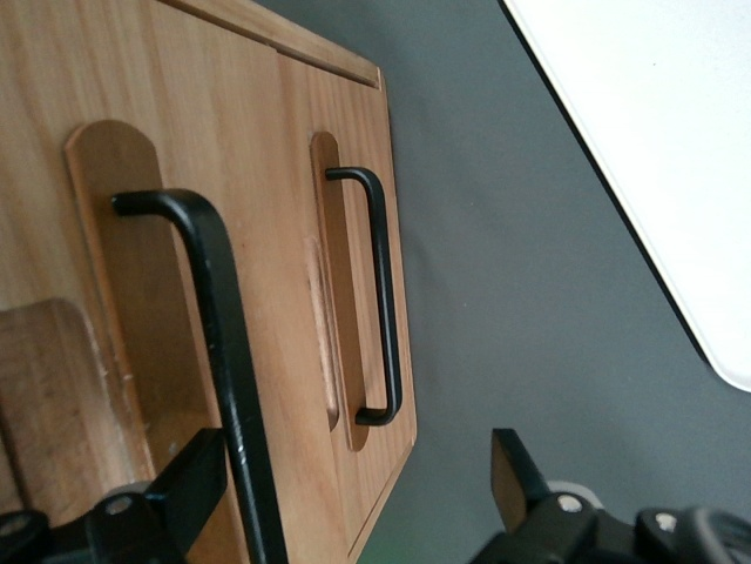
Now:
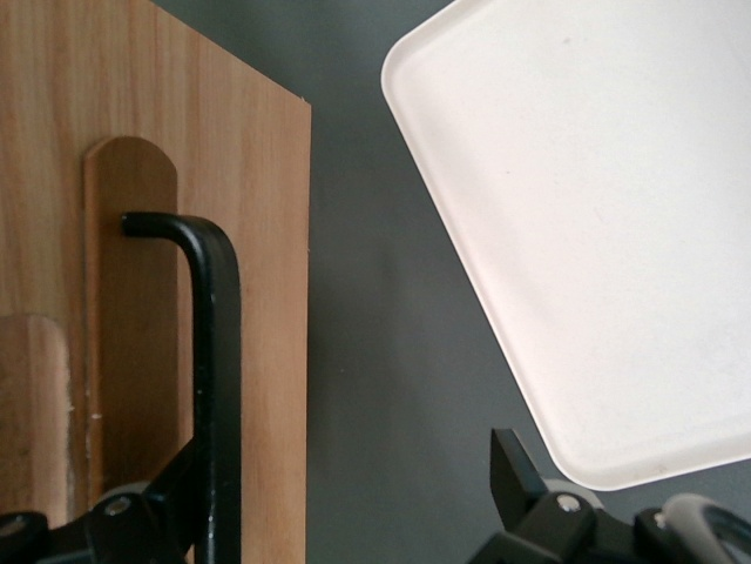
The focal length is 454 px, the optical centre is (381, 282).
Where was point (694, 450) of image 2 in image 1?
out of view
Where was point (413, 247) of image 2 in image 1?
[540, 164]
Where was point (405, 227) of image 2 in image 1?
[529, 142]
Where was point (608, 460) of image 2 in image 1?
out of view
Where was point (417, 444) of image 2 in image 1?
[554, 369]
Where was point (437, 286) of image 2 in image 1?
[570, 203]
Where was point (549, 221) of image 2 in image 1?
[708, 115]
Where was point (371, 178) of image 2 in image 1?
[484, 90]
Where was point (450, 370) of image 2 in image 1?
[589, 291]
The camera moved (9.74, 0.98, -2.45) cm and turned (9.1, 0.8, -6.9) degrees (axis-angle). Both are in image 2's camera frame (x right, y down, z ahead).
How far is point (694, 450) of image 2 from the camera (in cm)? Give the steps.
Match in image 1: out of view, so can't triangulate
Estimated depth ≈ 31.4 cm
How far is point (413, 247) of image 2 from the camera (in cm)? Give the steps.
Match in image 1: (540, 164)
Lens distortion: small
Without the rotation = (540, 164) rotated by (-9.1, -0.8, 6.9) degrees = (537, 258)
Parallax in x = 537 - 413 = 124 px
Pixels from centre = 537 - 381 = 156 px
Depth = (focal length * move right - pixels from centre * move ahead) / parallax = (454 * 9.74 - 156 * (-2.45)) / 124 = (4421.96 - (-382.2)) / 124 = 4804.16 / 124 = 38.7 cm
